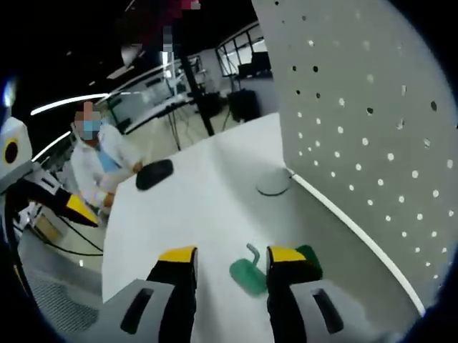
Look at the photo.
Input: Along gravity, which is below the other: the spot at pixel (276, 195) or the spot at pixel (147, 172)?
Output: the spot at pixel (276, 195)
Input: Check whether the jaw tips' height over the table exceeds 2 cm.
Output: yep
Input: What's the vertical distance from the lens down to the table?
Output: 15.8 cm
